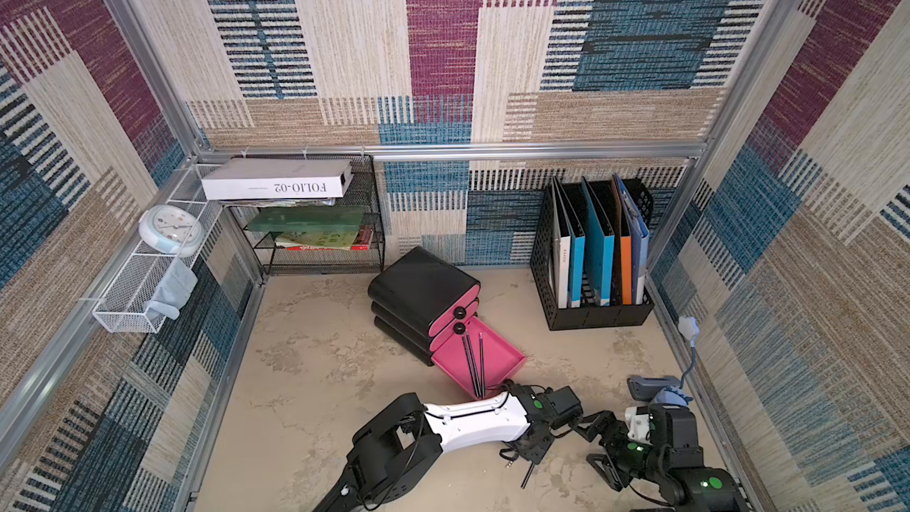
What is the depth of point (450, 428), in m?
0.54
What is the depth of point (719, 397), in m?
0.97
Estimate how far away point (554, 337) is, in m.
1.06
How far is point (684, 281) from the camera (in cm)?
109.3
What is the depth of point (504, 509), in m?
0.81
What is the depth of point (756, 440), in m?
0.86
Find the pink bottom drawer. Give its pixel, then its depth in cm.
(501, 357), 101.9 cm
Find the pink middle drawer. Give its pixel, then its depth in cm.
(446, 332), 94.8 cm
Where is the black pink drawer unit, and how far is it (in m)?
(432, 317), 0.886 m
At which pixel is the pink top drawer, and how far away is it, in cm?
(459, 305), 92.9 cm
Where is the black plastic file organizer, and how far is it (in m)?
(586, 263), 0.916 m
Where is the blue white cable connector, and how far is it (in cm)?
(688, 326), 79.9 cm
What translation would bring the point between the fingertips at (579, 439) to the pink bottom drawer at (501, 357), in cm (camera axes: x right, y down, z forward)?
-11.7, -13.4, 22.4
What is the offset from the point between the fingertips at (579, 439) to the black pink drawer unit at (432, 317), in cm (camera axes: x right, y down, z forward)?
-28.9, -23.8, 9.0
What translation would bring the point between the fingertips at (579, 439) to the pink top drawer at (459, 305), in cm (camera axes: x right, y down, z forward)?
-22.8, -26.4, 13.3
